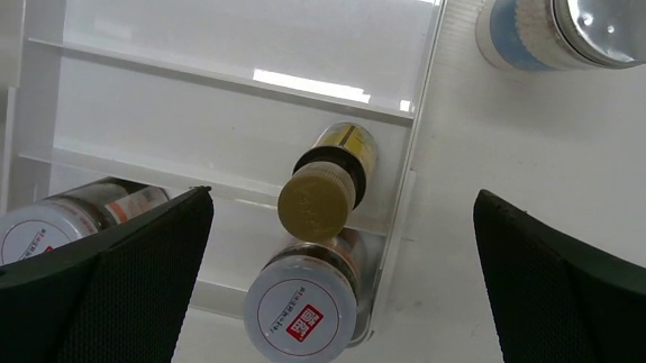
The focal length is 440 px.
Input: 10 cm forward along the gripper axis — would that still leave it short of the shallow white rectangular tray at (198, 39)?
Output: Yes
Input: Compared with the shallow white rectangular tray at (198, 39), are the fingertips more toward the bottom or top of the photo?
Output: The fingertips are nearer the bottom of the photo than the shallow white rectangular tray at (198, 39).
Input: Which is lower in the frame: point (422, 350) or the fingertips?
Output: Point (422, 350) is lower in the frame.
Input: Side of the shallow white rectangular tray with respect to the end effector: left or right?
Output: I'd say left.
